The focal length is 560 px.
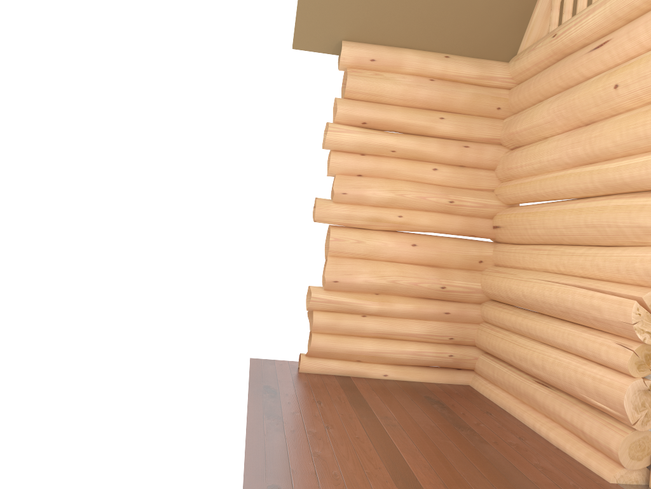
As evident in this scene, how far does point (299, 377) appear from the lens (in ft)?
23.3

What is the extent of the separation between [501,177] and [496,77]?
134 cm

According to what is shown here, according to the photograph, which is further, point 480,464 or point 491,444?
point 491,444

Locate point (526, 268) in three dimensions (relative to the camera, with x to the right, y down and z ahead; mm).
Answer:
(2417, 286, 6771)

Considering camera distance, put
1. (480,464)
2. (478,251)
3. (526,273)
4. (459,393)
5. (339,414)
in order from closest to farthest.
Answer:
(480,464) < (339,414) < (526,273) < (459,393) < (478,251)

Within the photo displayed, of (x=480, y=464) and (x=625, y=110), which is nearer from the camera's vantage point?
(x=480, y=464)

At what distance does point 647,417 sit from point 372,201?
4.01 meters

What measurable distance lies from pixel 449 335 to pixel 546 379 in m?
1.89

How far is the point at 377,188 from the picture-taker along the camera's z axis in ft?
24.3

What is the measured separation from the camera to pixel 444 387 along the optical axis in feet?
24.2

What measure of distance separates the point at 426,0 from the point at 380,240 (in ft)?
10.1

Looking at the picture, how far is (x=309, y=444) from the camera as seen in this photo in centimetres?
482

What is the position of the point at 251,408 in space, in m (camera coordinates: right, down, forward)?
(-0.75, 1.65, 5.67)

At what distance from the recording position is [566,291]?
550 cm

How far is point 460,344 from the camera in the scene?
25.4ft

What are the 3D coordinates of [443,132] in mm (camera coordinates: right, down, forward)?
(1566, -1482, 7489)

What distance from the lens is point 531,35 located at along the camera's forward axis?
23.9 ft

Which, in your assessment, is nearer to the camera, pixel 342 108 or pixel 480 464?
pixel 480 464

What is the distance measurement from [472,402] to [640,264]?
9.31 feet

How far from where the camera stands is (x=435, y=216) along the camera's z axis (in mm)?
7602

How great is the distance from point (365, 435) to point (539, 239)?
10.0 feet

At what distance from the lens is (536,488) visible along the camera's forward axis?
172 inches

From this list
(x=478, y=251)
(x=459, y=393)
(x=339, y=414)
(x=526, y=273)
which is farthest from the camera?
(x=478, y=251)
